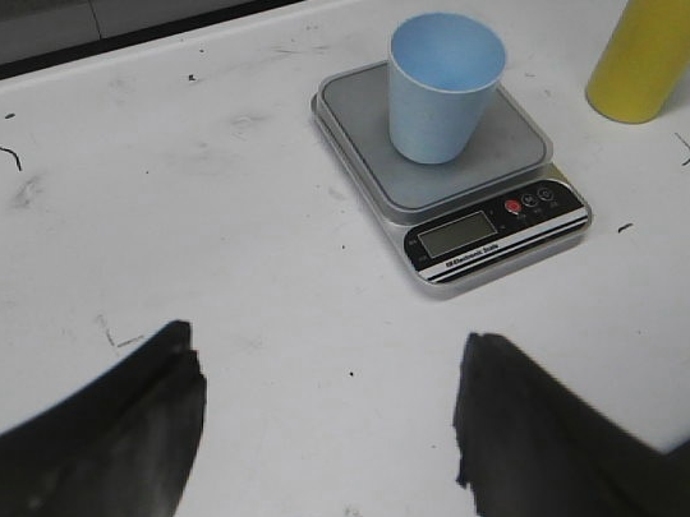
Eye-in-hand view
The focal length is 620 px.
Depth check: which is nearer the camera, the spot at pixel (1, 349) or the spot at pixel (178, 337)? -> The spot at pixel (178, 337)
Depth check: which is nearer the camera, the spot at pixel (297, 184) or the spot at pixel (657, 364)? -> The spot at pixel (657, 364)
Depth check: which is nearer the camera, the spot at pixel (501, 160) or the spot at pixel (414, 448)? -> The spot at pixel (414, 448)
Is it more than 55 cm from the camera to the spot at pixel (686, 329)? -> No
